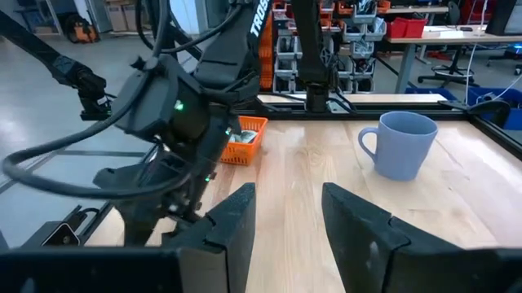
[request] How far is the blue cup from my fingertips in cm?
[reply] About 38.9 cm
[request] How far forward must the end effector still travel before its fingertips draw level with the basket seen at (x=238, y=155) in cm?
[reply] About 36.7 cm
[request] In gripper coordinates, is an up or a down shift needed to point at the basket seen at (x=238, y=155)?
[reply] Down
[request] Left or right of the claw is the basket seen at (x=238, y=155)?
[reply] Left
